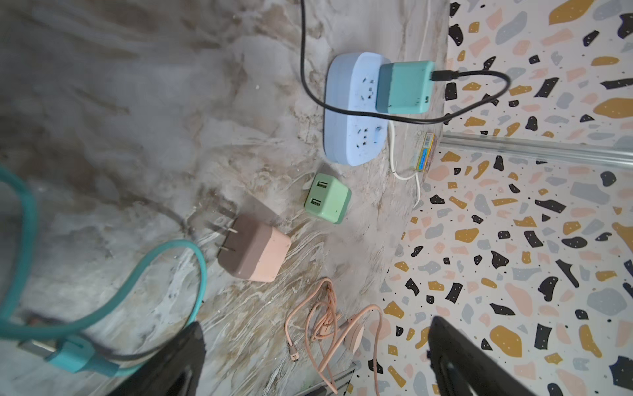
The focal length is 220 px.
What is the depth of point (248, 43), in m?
0.14
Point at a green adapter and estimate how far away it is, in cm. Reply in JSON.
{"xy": [326, 204], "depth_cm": 21.9}
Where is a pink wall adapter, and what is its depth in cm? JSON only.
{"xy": [251, 256], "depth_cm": 15.6}
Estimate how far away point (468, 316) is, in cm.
57.9
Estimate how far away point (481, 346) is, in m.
0.55
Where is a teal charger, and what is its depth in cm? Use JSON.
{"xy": [405, 84], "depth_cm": 20.5}
